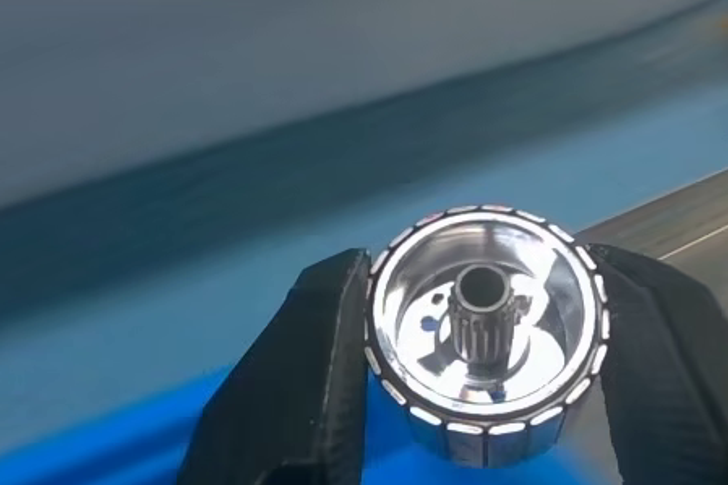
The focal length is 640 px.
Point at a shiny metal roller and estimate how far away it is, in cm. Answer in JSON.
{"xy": [487, 310], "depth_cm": 8.5}
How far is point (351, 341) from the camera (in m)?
0.082
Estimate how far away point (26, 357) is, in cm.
32.5
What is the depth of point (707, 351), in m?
0.069
